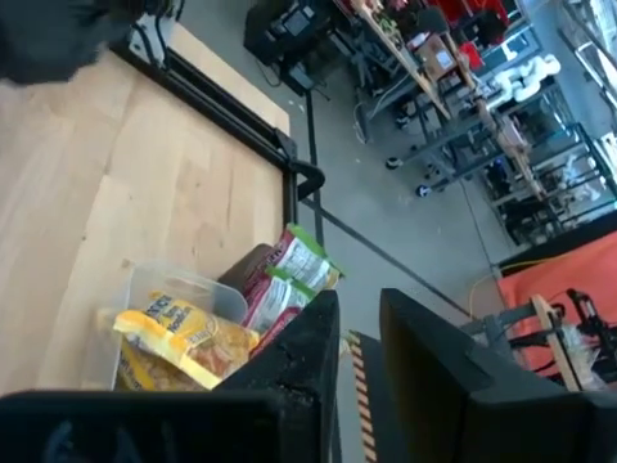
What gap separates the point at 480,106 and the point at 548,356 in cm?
195.5

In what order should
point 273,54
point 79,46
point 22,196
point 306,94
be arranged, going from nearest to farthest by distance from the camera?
point 79,46 → point 22,196 → point 273,54 → point 306,94

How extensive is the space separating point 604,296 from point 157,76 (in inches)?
161.99

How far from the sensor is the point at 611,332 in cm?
242.0

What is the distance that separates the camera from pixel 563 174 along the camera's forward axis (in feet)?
16.142

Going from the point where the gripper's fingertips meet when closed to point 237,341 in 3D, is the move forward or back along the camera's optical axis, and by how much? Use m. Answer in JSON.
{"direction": "forward", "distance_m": 0.287}

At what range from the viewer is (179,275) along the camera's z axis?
504mm

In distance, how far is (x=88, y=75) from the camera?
0.534 meters

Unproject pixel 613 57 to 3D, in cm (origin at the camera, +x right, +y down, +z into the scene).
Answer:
(343.1, -195.7, 458.7)

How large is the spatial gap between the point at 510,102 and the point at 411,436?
12.209 ft

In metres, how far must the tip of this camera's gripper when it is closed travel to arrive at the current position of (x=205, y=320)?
0.309

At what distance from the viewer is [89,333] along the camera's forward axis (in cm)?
39.7

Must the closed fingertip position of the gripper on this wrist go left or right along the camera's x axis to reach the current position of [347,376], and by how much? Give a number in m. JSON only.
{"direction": "right", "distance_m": 0.186}

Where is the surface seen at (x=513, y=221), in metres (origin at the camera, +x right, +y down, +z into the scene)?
(2.656, -0.124, 5.326)

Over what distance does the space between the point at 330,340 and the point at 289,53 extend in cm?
300.3

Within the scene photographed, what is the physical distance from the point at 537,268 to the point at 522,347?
1734 mm

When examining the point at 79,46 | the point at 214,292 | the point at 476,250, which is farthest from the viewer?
the point at 476,250

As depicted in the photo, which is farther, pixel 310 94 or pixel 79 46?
pixel 310 94

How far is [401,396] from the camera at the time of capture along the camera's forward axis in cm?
8.7

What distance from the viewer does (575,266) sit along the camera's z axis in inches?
150.25

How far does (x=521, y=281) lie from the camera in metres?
4.184

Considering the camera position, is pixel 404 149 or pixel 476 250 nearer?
pixel 404 149

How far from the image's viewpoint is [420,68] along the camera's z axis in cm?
330.1

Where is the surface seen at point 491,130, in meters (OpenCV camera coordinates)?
(1.526, -0.839, 3.435)

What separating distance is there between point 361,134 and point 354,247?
1.395 m

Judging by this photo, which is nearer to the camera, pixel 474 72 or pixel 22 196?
pixel 22 196

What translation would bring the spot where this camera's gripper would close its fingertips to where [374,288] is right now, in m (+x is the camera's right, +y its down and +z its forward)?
(0.411, 0.346, 2.539)
